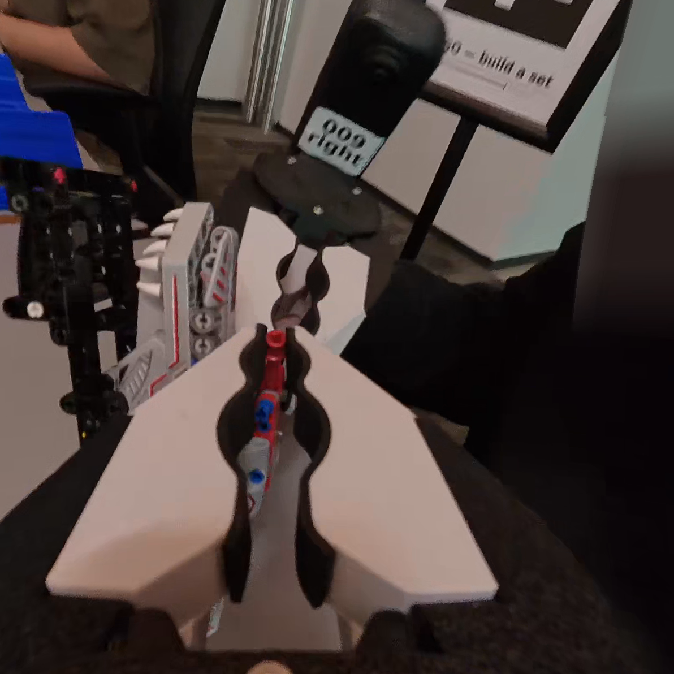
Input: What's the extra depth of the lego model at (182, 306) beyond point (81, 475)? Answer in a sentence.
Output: The lego model at (182, 306) is 2.4 inches farther back.
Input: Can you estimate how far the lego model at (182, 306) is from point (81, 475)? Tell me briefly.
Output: Roughly 2.7 inches.
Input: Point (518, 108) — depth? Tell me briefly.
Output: About 24.2 inches.
